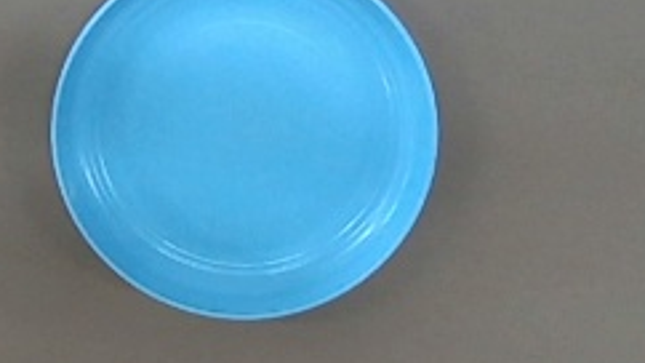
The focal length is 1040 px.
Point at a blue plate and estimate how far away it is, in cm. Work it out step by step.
Location: (243, 113)
Endpoints: (51, 133), (435, 133)
Size in the image = 435 - 51 = 384 px
Physical size ~ 19.6 cm
Distance from the camera = focal length * physical size / size in the image = 1040 * 19.6 / 384 = 53.1 cm
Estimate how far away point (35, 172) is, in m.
0.563
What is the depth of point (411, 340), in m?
0.584
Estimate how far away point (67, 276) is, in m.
0.579
